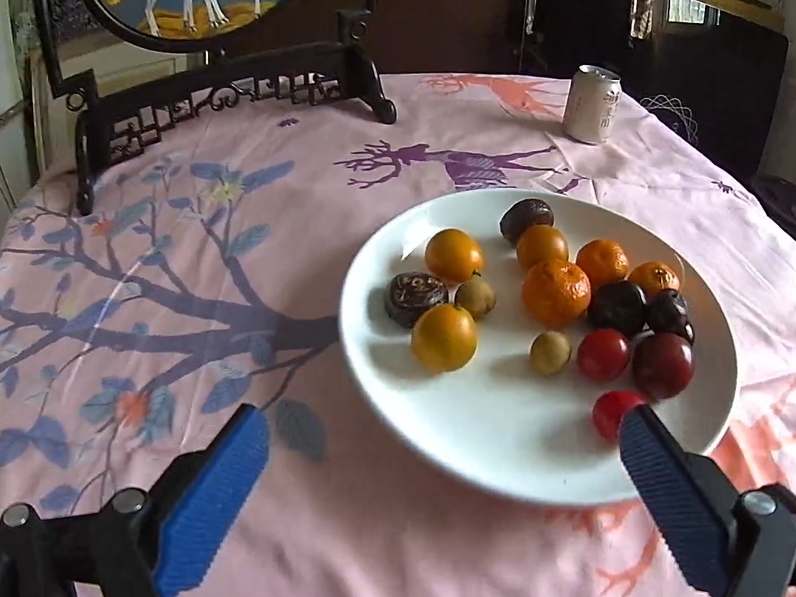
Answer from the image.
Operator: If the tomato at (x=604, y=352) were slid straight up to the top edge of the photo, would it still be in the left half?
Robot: no
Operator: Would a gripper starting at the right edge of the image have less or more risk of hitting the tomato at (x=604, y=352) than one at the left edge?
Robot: more
